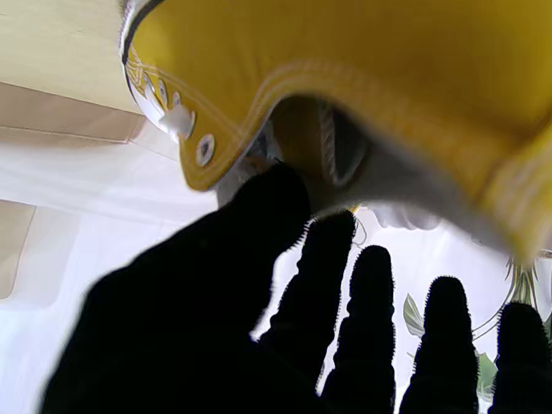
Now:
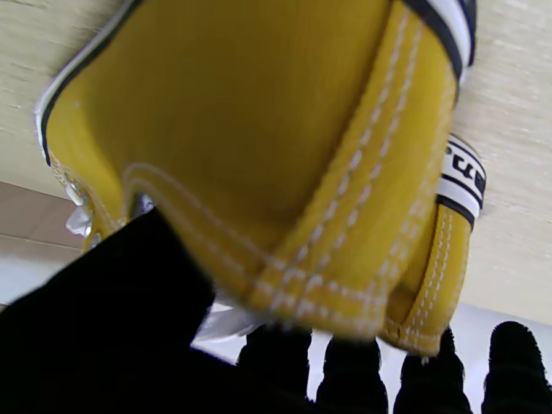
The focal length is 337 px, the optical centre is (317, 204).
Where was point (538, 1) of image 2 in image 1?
out of view
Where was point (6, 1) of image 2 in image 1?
out of view
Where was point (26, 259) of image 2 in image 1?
out of view
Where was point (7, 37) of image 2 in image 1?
out of view
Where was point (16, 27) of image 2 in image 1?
out of view
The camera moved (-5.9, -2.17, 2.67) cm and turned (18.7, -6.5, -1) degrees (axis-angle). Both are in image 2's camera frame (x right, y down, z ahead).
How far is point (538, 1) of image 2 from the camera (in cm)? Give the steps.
Same point in image 1: out of view, so can't triangulate
Estimated depth ≈ 6.9 cm
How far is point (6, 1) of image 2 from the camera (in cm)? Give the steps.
Same point in image 1: out of view, so can't triangulate
Estimated depth ≈ 10.6 cm
